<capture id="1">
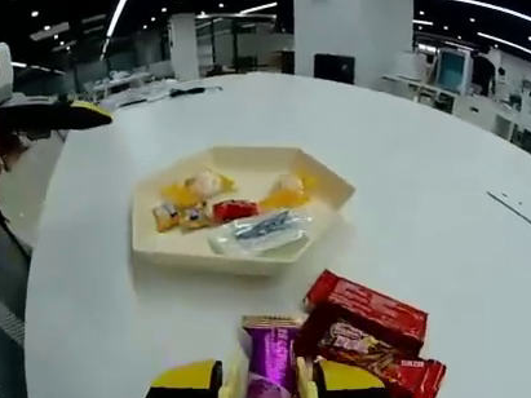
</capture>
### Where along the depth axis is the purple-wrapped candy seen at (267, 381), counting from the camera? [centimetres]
around 11.2 centimetres

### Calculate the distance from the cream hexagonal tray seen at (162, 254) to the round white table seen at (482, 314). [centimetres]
around 25.2 centimetres

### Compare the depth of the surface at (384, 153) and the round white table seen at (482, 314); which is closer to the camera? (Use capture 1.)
the round white table seen at (482, 314)

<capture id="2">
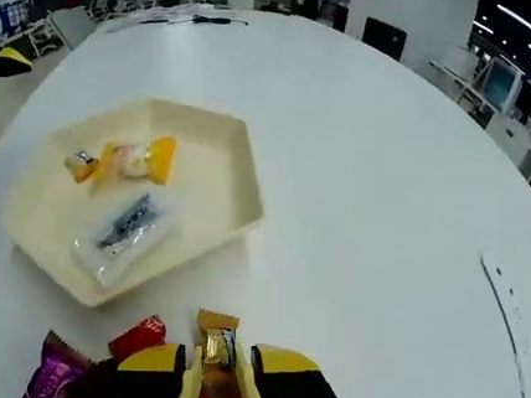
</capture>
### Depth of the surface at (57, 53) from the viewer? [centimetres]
around 331.0 centimetres

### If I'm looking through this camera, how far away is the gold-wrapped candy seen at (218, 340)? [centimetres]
around 12.3 centimetres

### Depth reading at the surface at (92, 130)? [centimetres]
around 22.3 centimetres

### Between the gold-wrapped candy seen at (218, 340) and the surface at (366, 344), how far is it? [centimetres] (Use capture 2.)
around 10.0 centimetres

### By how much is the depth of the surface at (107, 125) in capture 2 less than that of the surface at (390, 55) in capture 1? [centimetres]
227.8 centimetres

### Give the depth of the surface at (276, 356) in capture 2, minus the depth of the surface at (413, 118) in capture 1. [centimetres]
-59.6 centimetres

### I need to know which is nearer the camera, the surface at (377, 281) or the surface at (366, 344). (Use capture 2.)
the surface at (366, 344)

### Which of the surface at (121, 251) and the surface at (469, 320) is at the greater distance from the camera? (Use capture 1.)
the surface at (121, 251)

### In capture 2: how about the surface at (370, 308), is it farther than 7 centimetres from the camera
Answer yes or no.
yes

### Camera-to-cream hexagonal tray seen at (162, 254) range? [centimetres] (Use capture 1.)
around 17.8 centimetres

